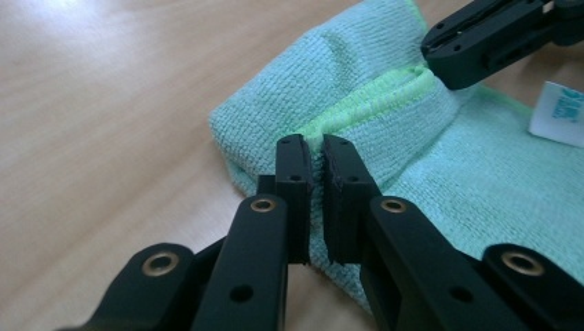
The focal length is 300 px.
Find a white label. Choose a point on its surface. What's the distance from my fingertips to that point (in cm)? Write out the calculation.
Where the fingertips would meet: at (318, 170), depth: about 11.2 cm
White label: at (559, 115), depth: about 12.4 cm
Forward = object depth - fingertip depth = 12.4 - 11.2 = 1.2 cm
Right of the fingertips: about 10.2 cm
Down from the fingertips: about -2.3 cm
Straight-line distance = sqrt(forward^2 + right^2 + down^2) = sqrt(1.2^2 + 10.2^2 + (-2.3)^2) = 10.5 cm
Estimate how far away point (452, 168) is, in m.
0.12
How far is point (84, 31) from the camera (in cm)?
16.3
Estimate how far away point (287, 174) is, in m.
0.08
